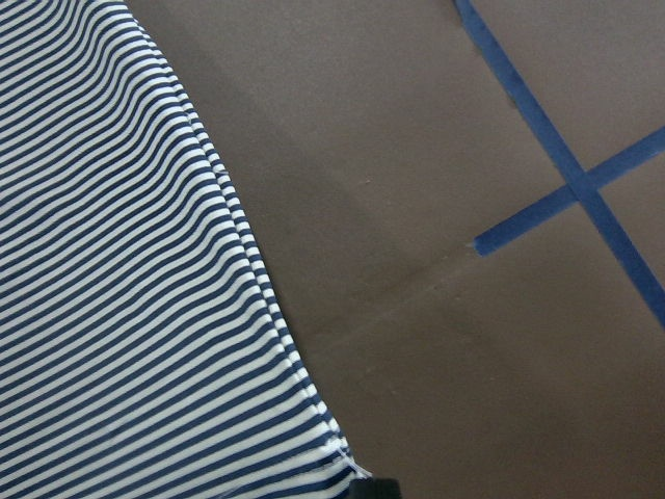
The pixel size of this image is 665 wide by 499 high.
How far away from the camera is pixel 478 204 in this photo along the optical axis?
0.784 feet

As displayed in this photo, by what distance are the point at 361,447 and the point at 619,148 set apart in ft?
0.633

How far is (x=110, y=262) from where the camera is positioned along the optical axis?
0.715 feet

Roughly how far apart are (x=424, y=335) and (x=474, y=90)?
127 mm

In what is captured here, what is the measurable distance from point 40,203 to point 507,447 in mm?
251

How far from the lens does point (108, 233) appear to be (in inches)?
8.73

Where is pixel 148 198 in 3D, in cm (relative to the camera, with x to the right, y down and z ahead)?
(-8.6, -2.3, 22.3)

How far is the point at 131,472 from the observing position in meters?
0.193

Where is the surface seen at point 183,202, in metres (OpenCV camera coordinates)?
(-0.068, -0.021, 0.216)

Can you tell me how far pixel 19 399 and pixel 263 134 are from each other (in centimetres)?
16.7

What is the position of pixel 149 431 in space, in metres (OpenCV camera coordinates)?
(-0.075, 0.075, 0.195)

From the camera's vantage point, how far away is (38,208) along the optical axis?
23.1cm

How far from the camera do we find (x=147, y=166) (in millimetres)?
226

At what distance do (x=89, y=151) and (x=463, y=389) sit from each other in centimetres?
21.4

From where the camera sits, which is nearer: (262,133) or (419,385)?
(419,385)

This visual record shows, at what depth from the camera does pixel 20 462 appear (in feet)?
0.673

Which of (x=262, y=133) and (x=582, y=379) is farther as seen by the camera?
(x=262, y=133)

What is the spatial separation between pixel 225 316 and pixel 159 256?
44 mm

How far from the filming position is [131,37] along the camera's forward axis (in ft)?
0.766

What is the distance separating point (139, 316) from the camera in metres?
0.208
